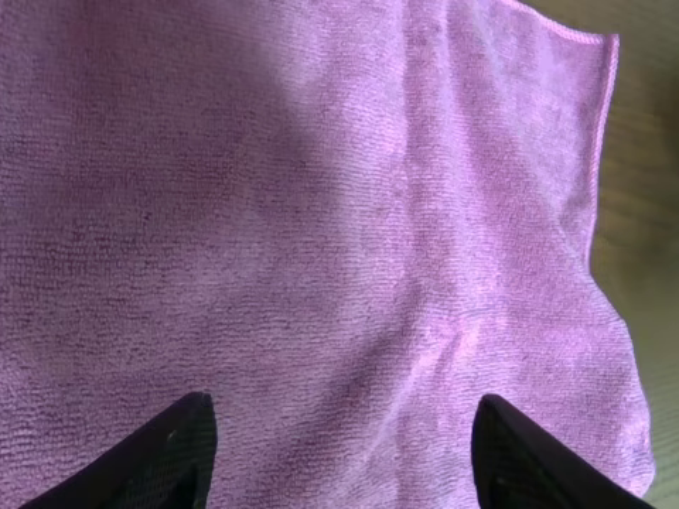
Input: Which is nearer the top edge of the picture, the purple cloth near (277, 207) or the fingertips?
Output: the purple cloth near (277, 207)
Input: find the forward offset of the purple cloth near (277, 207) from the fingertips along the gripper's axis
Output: 9.2 cm
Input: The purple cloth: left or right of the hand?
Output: left
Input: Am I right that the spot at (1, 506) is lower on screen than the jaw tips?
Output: yes
